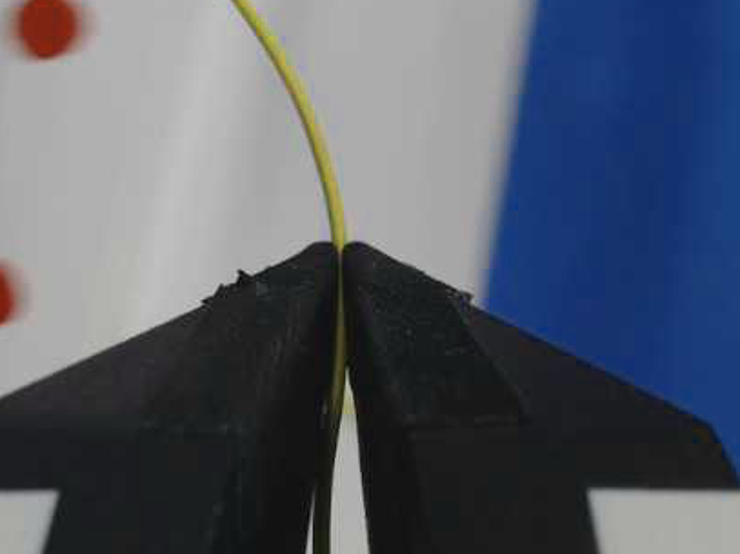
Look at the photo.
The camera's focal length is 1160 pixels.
**How much distance separates the camera from the spot at pixel (135, 48)? Use m. Tell me briefly.**
About 0.252 m from the camera.

**What's the camera depth reading for the spot at pixel (597, 29)? Use m. Tell me briefly.**
Maybe 0.293 m.

**What distance separates the spot at pixel (464, 262) from the camera? Use m. Tell me briefly.**
Around 0.282 m.

